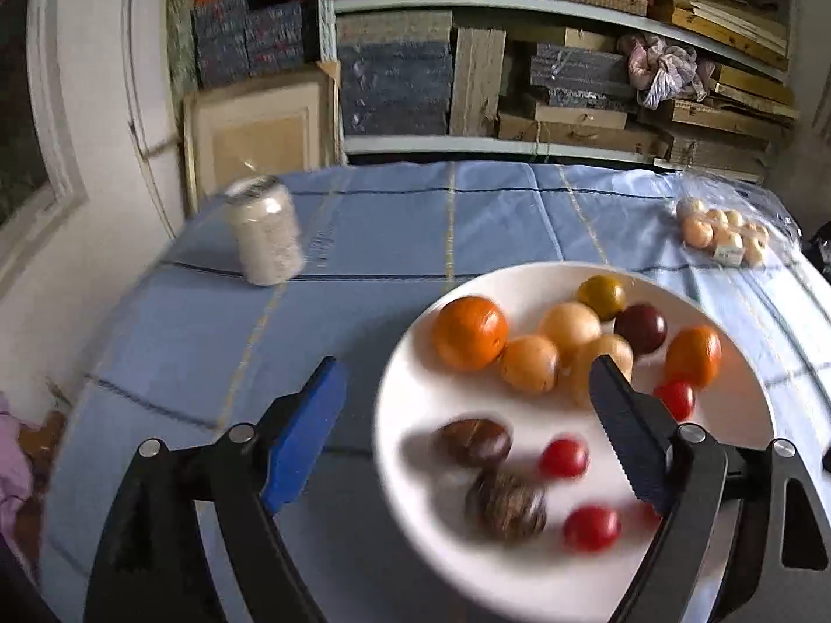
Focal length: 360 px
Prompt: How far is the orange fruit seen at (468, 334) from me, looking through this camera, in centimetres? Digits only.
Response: 20.4

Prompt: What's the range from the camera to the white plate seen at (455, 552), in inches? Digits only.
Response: 4.8

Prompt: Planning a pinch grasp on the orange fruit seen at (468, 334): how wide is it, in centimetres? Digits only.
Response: 4.7

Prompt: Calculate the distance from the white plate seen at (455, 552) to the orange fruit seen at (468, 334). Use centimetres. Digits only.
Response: 12.1

